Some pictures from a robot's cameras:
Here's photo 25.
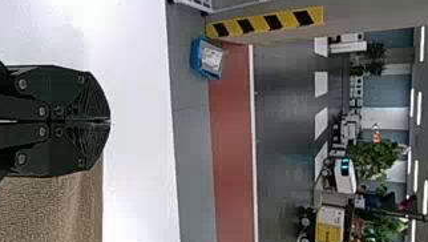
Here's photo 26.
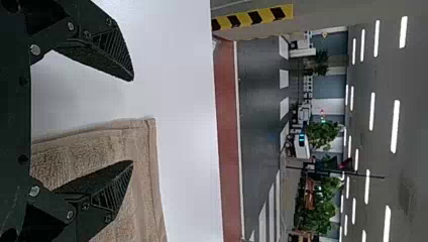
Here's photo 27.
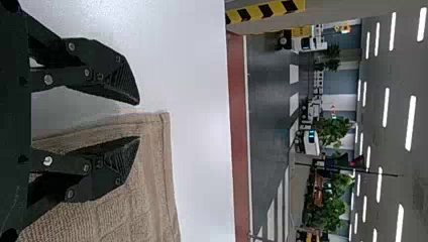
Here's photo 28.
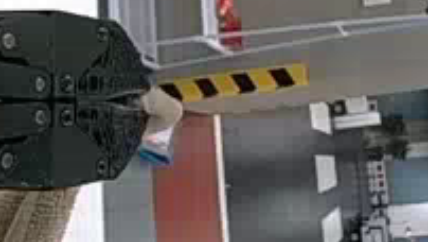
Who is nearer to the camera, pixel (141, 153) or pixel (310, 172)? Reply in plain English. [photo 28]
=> Of pixel (141, 153) and pixel (310, 172), nearest the camera position is pixel (141, 153).
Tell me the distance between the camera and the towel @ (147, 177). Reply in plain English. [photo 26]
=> The towel @ (147, 177) is at a depth of 0.25 m.
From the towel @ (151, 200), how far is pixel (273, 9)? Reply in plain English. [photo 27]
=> Between the towel @ (151, 200) and pixel (273, 9), the distance is 1.91 m.
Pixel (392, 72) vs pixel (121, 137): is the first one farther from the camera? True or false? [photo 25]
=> True.
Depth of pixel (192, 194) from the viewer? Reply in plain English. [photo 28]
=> As far as I can tell, pixel (192, 194) is 2.81 m from the camera.
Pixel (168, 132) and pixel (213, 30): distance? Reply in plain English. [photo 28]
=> Taking depth into account, pixel (168, 132) and pixel (213, 30) are 0.54 m apart.
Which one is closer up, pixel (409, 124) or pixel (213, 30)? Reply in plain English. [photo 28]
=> Weighing pixel (409, 124) against pixel (213, 30) for camera distance, the nearer is pixel (213, 30).
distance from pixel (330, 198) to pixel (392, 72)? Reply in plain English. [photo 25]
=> Pixel (330, 198) and pixel (392, 72) sit about 9.91 m from each other.
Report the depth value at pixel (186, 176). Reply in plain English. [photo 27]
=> As far as I can tell, pixel (186, 176) is 0.30 m from the camera.
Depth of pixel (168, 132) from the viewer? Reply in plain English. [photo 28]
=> From where the picture was taken, pixel (168, 132) is about 2.21 m away.
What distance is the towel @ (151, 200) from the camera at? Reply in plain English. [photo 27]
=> Seen from the camera, the towel @ (151, 200) lies at a depth of 0.23 m.
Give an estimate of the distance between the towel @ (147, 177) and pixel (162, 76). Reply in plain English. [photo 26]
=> Pixel (162, 76) lies at a distance from the towel @ (147, 177) of about 0.13 m.
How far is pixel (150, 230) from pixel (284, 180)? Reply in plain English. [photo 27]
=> As the crow flies, pixel (150, 230) to pixel (284, 180) is 6.07 m.
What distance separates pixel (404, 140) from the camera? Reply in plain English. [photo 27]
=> As far as I can tell, pixel (404, 140) is 5.31 m from the camera.
